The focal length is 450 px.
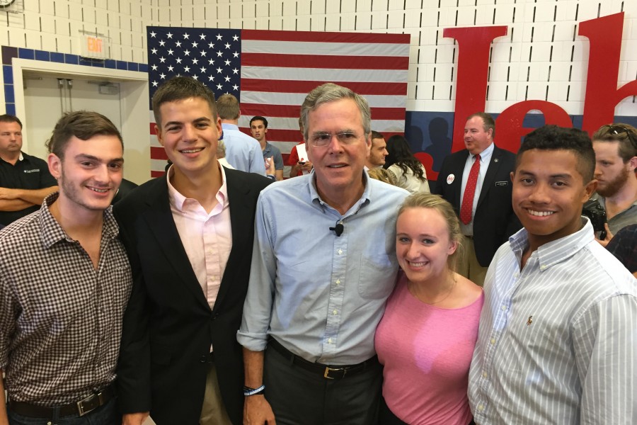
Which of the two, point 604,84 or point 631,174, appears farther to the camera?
point 604,84

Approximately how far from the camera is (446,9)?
19.4 ft

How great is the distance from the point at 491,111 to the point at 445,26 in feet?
4.26

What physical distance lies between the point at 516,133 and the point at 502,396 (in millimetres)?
5029

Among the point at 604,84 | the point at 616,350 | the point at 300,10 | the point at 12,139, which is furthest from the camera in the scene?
the point at 300,10

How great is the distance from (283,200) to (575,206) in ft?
3.42

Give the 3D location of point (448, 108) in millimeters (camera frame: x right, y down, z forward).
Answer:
(1766, -1420, 6059)

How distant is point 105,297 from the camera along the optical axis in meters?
1.71

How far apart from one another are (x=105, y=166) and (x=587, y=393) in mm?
1694

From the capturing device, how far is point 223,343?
1.89 metres

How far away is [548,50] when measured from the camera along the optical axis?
219 inches

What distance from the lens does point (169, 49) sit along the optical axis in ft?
20.2

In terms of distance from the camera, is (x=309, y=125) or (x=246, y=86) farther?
(x=246, y=86)

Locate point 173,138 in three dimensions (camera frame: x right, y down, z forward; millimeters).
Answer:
(-591, -302, 1819)

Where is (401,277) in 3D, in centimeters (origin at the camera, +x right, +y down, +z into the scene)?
(36, 28, 191)

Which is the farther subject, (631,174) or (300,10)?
(300,10)

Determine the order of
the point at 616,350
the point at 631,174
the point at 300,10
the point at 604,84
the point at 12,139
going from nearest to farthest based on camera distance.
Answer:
the point at 616,350
the point at 631,174
the point at 12,139
the point at 604,84
the point at 300,10

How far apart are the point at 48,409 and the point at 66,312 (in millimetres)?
379

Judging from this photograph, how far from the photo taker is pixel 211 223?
1.88 metres

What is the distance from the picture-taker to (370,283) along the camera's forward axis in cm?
178

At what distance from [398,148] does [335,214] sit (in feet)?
9.80

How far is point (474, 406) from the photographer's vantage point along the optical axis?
154 cm

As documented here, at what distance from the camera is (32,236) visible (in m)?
1.57
